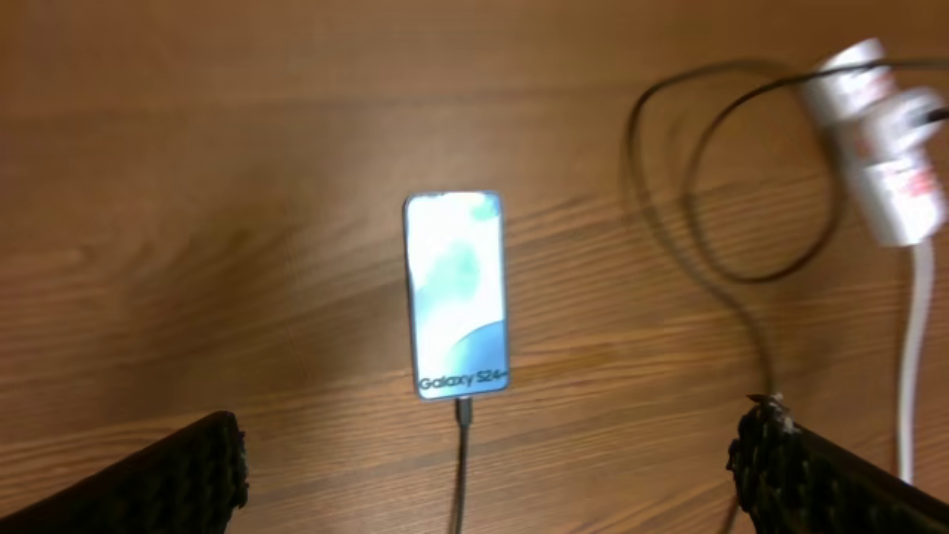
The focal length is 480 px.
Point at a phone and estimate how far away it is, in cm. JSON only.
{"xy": [452, 220], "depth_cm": 37.4}
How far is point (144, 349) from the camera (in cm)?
33.0
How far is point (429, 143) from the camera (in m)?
0.374
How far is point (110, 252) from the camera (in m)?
0.322
